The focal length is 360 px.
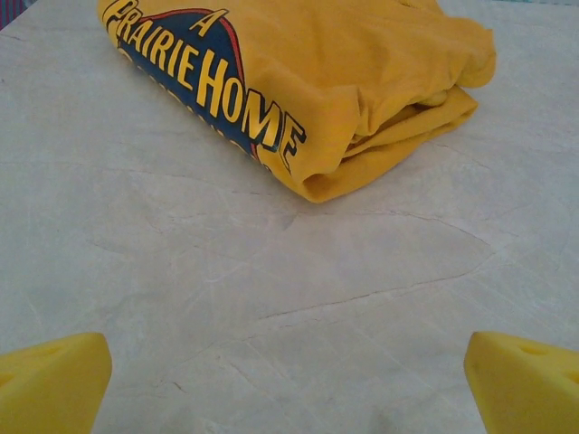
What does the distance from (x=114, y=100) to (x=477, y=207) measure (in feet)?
0.770

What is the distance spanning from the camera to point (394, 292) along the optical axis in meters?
0.159

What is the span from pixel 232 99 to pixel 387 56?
8.6cm

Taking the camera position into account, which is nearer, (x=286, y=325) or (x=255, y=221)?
(x=286, y=325)

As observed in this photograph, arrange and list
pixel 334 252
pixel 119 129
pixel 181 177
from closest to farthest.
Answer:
pixel 334 252 → pixel 181 177 → pixel 119 129

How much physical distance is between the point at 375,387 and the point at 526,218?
123 millimetres

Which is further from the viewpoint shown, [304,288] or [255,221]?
[255,221]

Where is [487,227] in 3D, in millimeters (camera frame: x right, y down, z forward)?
(104, 5, 181)

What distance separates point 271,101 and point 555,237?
157 mm

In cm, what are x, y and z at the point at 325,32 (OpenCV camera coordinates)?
(2.3, -10.7, 20.2)

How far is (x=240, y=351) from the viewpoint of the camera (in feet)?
0.467

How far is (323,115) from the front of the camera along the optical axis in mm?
154

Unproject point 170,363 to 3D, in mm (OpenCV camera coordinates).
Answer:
(-45, 57, 139)

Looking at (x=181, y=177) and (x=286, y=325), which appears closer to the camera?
(x=286, y=325)

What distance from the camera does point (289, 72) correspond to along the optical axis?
0.168m

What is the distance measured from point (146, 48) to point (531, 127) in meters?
0.253

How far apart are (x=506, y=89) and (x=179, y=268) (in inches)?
10.01

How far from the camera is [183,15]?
0.213 m

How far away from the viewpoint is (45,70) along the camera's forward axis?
0.258 metres

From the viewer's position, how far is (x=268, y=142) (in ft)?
0.572

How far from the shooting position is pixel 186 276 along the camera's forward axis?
0.530ft

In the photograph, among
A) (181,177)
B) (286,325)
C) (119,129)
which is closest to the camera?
(286,325)

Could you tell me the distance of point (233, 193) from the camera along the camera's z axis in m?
0.191
